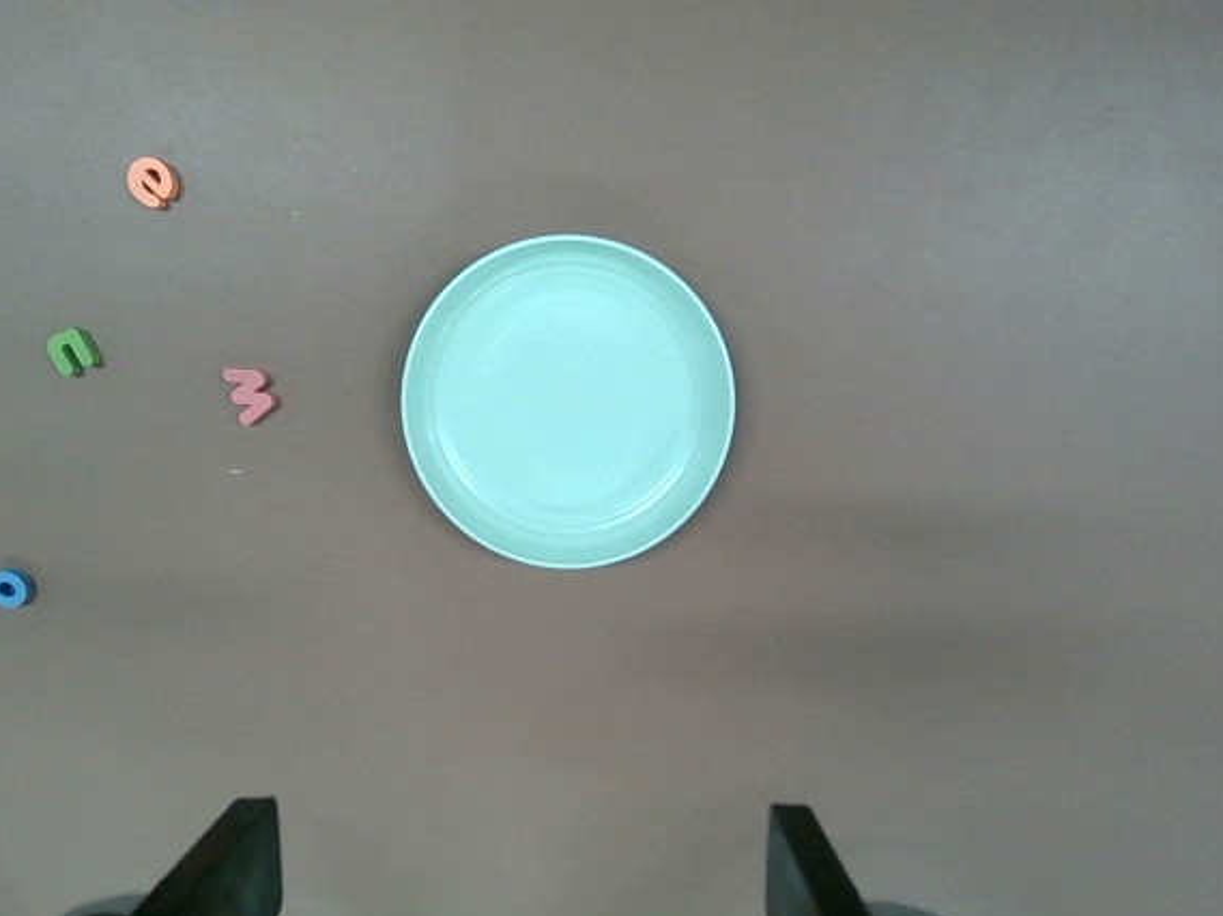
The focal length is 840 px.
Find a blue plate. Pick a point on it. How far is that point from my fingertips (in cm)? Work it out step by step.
Where the fingertips would meet: pixel (531, 822), depth ≈ 16.4 cm
Blue plate: pixel (568, 375), depth ≈ 50.9 cm
Forward = object depth − fingertip depth = 50.9 − 16.4 = 34.5 cm
Right of the fingertips ≈ 0.0 cm
Down from the fingertips ≈ -14.8 cm
Distance = √(forward² + right² + down²) = √(34.5² + 0.0² + (-14.8)²) = 37.5 cm
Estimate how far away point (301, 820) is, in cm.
59.4
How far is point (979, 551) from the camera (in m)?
0.543
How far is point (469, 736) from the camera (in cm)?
57.7
